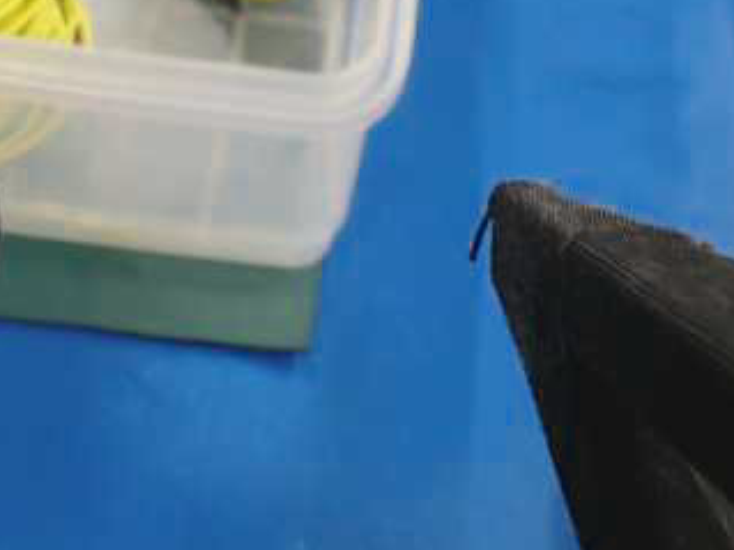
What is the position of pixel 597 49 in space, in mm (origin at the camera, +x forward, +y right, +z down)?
(393, 61, -60)

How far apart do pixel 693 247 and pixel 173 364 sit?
0.205 metres

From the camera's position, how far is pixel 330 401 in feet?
1.075

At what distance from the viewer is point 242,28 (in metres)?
0.379

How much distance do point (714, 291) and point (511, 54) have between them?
0.893 ft

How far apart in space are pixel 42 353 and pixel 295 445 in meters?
0.060

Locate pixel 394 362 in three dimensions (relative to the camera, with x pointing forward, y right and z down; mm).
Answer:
(335, 6, 20)

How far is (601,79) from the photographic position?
1.270 ft

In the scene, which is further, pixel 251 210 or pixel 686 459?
pixel 251 210

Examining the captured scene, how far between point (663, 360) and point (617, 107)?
0.274m

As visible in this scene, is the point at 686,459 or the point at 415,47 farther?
the point at 415,47

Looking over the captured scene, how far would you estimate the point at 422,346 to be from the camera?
13.29 inches

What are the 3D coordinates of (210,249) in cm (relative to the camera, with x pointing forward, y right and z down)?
(33.8, -3.6, -0.6)

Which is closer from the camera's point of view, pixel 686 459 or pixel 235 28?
pixel 686 459

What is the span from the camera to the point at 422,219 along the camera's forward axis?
14.02 inches

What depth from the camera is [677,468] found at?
0.137 metres

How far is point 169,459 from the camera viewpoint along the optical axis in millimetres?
315

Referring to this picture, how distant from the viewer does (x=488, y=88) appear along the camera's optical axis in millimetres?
381

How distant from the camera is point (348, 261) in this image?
1.139 ft

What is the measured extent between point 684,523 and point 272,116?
0.160 m

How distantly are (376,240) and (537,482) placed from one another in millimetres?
68
